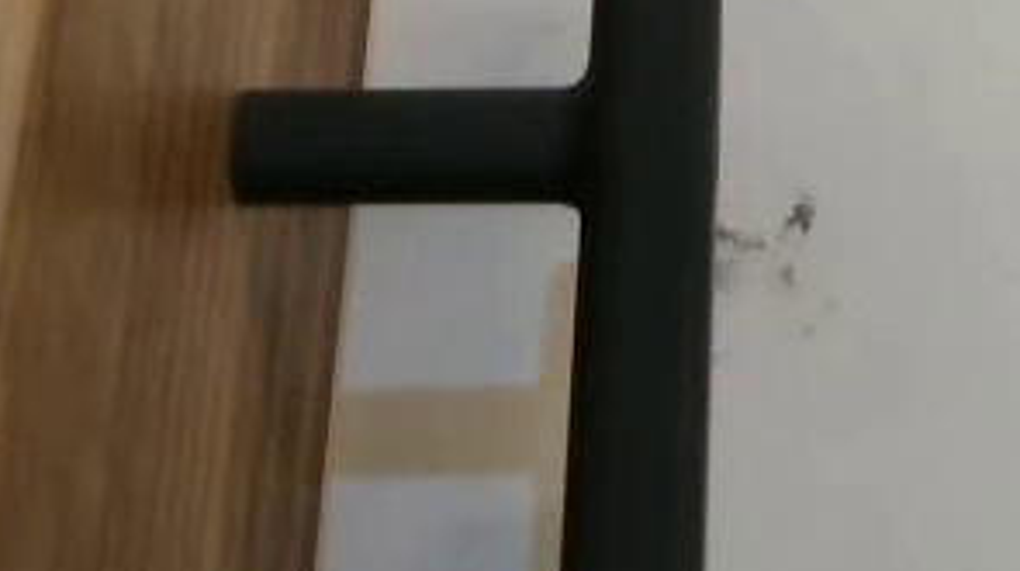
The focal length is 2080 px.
(1) To grasp the short post @ (x=392, y=143), what opening width is needed in inches?
Solution: It's about 0.5 in across.
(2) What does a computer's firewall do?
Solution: It filters network traffic to block unwanted connections.
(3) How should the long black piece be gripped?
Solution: Firmly, around its long section.
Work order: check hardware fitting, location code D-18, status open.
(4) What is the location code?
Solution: The location code is D-18.
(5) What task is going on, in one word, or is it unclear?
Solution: Unclear.
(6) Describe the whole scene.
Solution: A long dark bar runs from top to bottom, with a shorter dark piece joining it on the left. Brown wood grain fills the left side, and a pale surface with some dark marks lies on the right. Tan strips show on the white area between the wood and the bar.
(7) Looking at this picture, how long is the short post @ (x=392, y=143) in inches?
Solution: Somewhere around 1.6 in.
